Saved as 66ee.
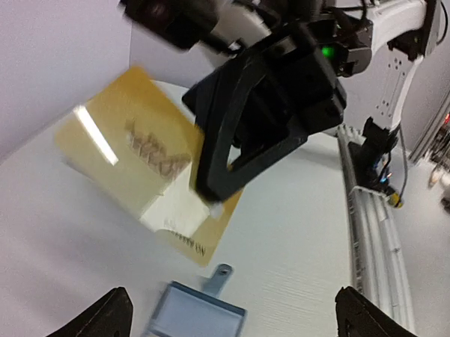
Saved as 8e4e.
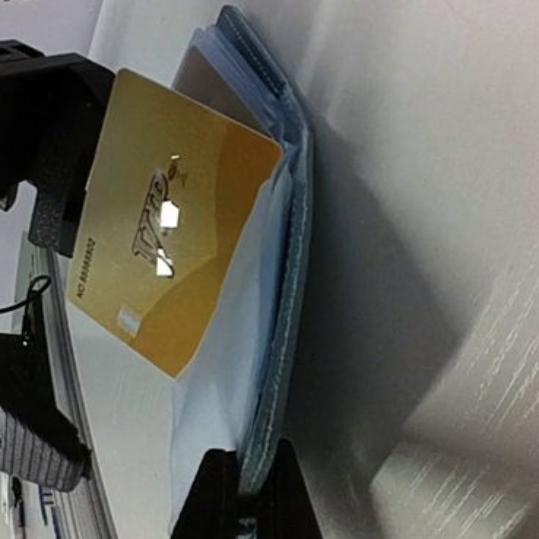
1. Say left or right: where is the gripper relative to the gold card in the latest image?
Right.
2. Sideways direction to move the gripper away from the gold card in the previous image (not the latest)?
Right.
